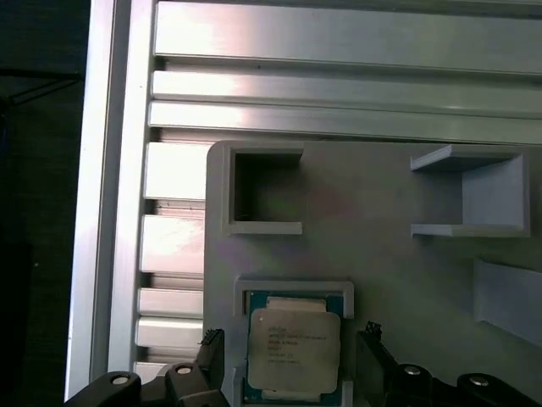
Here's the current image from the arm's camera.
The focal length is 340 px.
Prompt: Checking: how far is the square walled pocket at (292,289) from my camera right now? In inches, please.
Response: 6.4 inches.

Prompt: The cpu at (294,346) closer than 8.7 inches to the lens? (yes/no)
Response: Yes.

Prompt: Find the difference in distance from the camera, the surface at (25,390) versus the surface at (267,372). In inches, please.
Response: 33.4 inches.

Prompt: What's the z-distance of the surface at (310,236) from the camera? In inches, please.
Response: 6.9 inches.

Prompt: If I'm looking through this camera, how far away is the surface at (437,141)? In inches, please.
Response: 7.2 inches.

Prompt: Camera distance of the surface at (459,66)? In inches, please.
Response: 7.2 inches.

